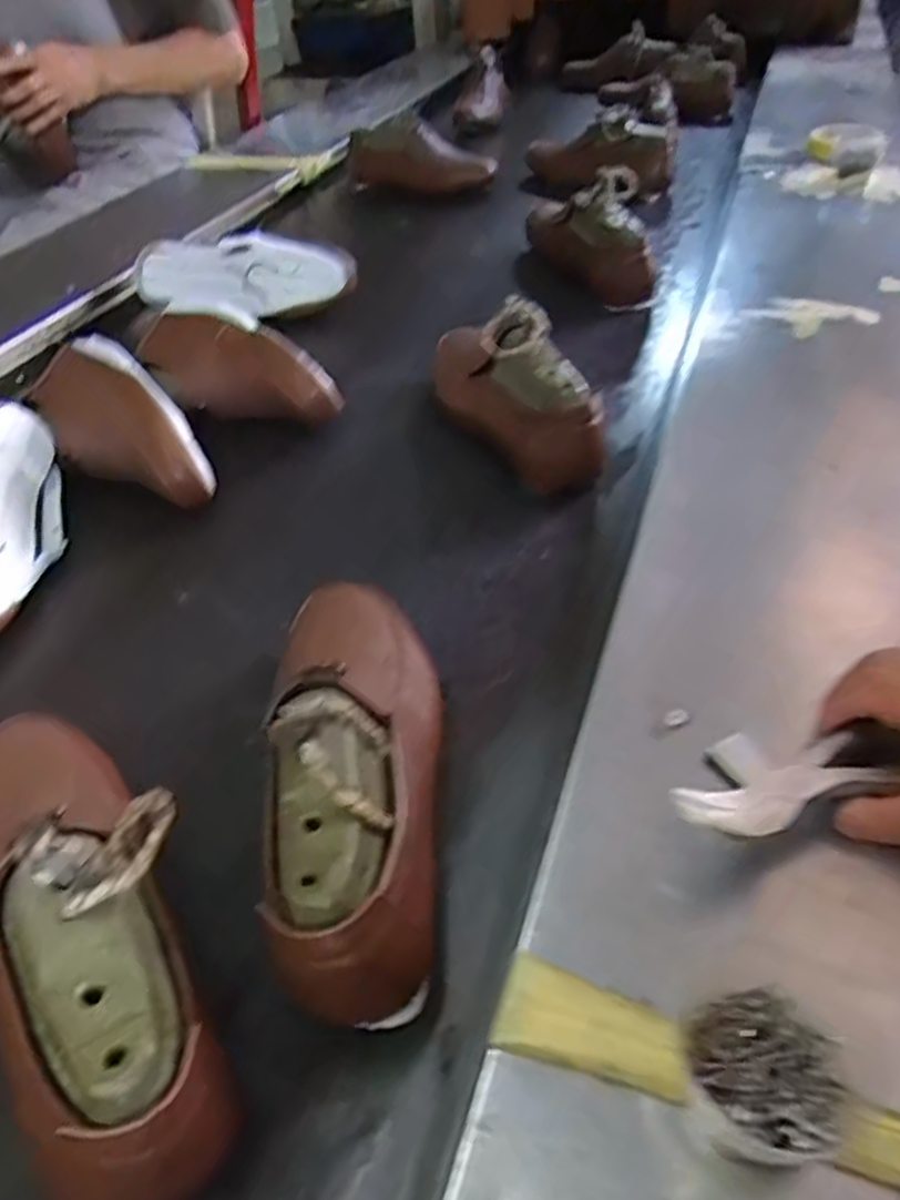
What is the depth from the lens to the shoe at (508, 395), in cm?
66.1
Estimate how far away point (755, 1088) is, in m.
0.258
